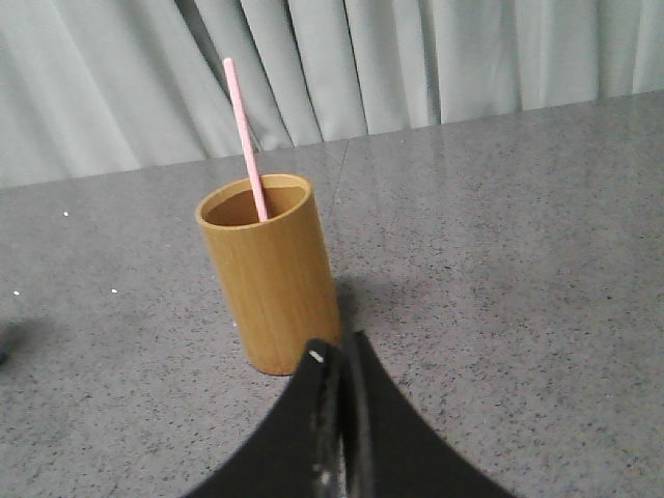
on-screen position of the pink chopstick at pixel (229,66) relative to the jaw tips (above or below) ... above
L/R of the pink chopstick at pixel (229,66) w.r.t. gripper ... left
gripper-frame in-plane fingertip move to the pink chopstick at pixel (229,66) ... left: 76 millimetres, up: 56 millimetres
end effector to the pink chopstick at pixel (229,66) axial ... 289 millimetres
